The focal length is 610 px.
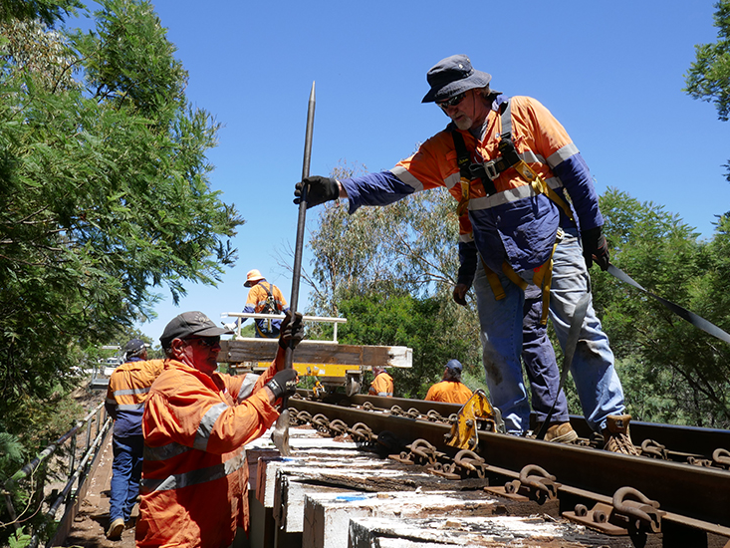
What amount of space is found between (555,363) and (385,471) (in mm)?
1316

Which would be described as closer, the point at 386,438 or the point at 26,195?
the point at 386,438

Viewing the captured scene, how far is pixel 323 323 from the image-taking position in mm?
30856

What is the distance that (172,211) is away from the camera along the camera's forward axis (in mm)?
8259

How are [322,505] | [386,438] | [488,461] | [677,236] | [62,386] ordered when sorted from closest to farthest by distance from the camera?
1. [322,505]
2. [488,461]
3. [386,438]
4. [62,386]
5. [677,236]

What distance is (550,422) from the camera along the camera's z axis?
3.45m

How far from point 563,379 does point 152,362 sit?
5.65 meters

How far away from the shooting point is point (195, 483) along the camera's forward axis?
11.1 feet

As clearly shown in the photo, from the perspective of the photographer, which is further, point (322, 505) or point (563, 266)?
point (563, 266)

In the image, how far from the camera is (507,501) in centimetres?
216

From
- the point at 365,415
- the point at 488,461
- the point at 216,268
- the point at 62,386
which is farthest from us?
the point at 216,268

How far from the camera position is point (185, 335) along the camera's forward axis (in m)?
3.64

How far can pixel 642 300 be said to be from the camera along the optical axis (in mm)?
18336

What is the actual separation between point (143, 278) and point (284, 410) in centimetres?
469

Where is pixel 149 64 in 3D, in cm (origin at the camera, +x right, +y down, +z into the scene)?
(-407, -397, 1168)

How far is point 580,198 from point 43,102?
14.8 ft

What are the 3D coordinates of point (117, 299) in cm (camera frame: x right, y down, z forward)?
(-271, 28, 673)

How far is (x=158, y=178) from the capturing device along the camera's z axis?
277 inches

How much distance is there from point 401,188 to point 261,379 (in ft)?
4.92

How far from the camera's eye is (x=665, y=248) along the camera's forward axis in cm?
1780

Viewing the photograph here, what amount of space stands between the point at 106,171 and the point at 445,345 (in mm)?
24412

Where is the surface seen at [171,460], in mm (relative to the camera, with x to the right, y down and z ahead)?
(-1044, 1010, 3332)

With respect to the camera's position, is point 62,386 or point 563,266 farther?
point 62,386
